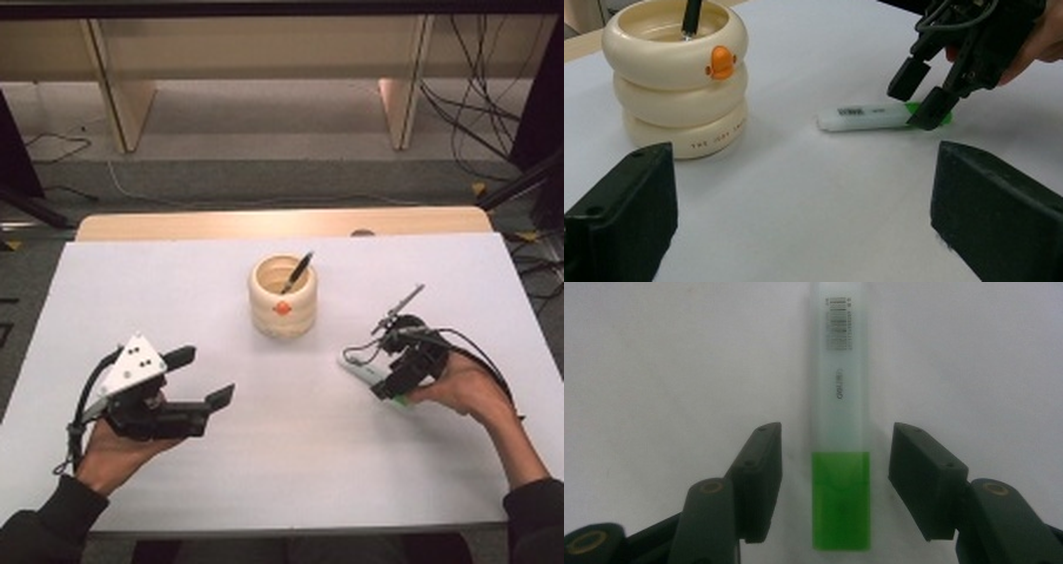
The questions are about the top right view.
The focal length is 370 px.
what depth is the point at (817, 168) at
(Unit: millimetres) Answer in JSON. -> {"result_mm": 294}
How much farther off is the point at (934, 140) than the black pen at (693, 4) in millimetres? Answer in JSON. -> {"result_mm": 75}
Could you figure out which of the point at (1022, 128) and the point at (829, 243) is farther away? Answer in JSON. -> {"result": "point at (1022, 128)"}
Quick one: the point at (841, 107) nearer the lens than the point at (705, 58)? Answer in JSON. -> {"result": false}
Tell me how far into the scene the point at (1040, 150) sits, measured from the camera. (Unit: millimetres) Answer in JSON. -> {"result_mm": 345}
